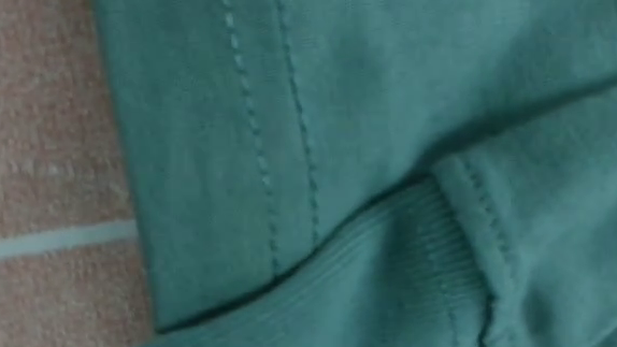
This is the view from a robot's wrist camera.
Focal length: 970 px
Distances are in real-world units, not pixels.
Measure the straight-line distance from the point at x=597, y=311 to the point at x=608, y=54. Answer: 3.5 cm
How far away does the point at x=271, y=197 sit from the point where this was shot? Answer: 12.3 cm
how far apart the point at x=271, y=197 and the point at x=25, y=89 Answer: 3.4 cm
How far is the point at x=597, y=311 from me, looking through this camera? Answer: 13.5 cm
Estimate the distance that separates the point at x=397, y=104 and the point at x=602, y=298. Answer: 4.0 cm
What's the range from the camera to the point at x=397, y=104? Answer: 12.6 cm
